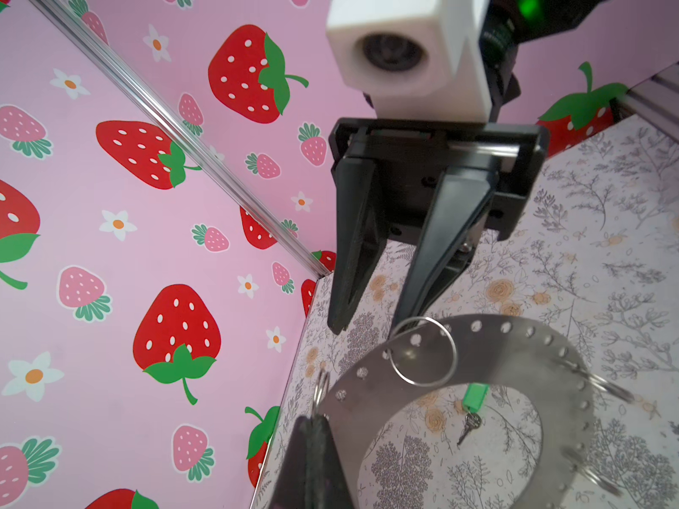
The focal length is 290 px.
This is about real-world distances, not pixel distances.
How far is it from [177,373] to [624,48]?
0.923 m

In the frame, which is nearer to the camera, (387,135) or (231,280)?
(387,135)

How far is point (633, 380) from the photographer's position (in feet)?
0.981

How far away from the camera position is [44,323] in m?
0.395

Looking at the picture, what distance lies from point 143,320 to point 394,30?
598mm

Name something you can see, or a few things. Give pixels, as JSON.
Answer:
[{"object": "keyring", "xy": [475, 397]}]

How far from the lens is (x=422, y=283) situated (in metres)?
0.124

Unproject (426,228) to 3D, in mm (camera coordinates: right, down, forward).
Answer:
(37, -10, 128)

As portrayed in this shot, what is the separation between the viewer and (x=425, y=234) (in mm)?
127

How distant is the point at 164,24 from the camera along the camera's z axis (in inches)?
22.89

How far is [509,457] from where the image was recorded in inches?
12.41

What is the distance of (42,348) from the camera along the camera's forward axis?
15.11 inches

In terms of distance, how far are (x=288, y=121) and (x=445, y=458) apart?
2.152 ft

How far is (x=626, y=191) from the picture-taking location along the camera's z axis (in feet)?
1.418

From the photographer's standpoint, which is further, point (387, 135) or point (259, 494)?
point (259, 494)

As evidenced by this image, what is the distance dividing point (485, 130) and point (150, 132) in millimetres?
782

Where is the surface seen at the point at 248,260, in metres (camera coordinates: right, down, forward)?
(-0.248, 0.017, 0.746)

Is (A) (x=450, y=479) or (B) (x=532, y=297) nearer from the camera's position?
(A) (x=450, y=479)
